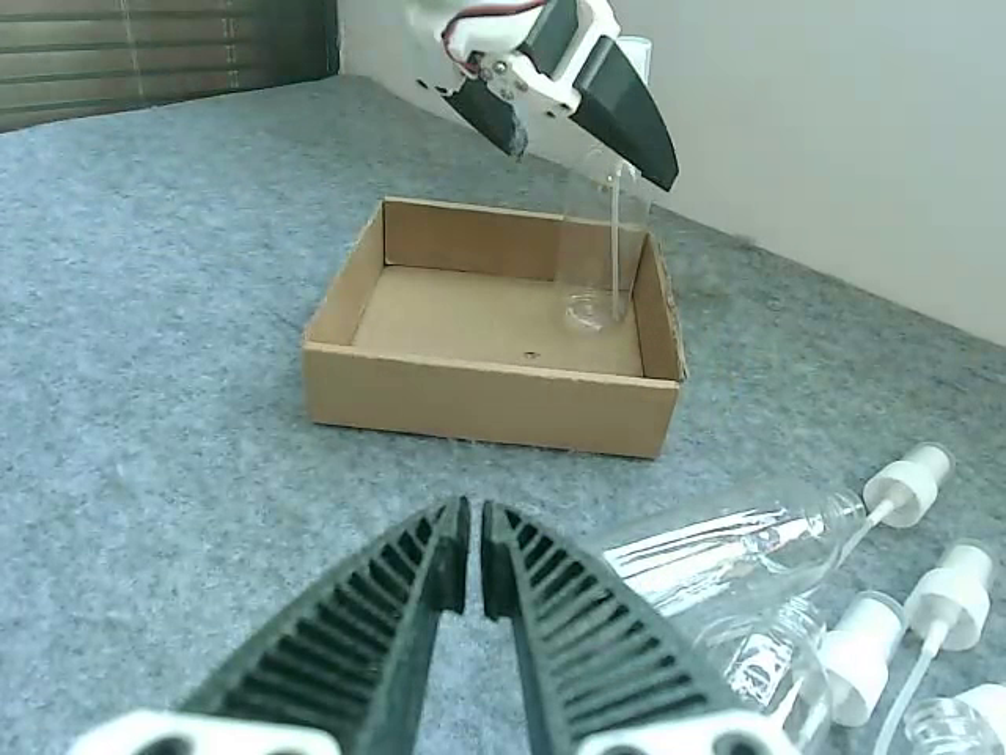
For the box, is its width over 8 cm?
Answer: yes
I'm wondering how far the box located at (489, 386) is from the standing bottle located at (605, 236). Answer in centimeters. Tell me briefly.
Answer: Around 11.7 cm, point to point.
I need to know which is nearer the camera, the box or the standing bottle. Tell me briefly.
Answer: Going with the box.
